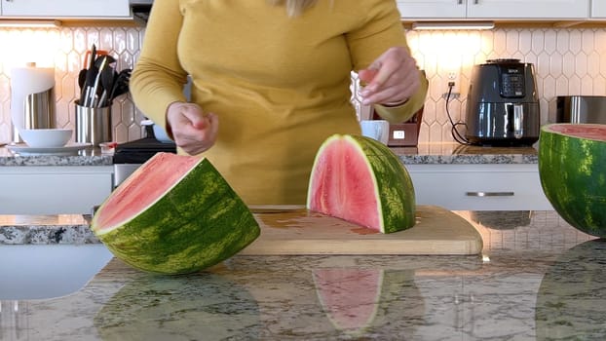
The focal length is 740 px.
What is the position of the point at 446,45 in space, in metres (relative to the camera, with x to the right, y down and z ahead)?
(0.61, -0.53, 3.14)

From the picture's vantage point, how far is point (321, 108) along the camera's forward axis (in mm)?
1445

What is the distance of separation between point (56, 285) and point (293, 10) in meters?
0.63

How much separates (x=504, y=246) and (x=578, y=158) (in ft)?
0.46

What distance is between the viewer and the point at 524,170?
2.58 metres

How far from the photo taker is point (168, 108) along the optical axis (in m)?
1.22

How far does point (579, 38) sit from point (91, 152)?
2072mm

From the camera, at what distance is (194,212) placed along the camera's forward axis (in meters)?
0.73

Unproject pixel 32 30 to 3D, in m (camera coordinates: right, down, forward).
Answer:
(-1.12, -0.58, 3.07)

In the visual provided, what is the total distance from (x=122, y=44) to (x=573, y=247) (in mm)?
2502

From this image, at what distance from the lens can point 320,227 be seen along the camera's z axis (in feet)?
3.21

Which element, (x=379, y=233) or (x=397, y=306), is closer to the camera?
(x=397, y=306)

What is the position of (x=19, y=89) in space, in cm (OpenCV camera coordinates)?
(-110, -32, 289)

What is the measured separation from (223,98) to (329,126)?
0.21 metres

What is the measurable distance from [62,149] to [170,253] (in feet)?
6.34

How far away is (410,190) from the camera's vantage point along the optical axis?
0.98 metres

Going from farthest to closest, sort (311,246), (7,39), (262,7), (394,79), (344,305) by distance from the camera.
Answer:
(7,39)
(262,7)
(394,79)
(311,246)
(344,305)

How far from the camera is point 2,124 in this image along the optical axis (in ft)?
10.2

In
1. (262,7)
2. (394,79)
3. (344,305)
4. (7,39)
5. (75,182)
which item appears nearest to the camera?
(344,305)

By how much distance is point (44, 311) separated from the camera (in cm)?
62

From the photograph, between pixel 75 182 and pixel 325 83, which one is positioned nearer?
pixel 325 83

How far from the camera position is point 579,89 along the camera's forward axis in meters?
3.19

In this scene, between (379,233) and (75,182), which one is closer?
(379,233)
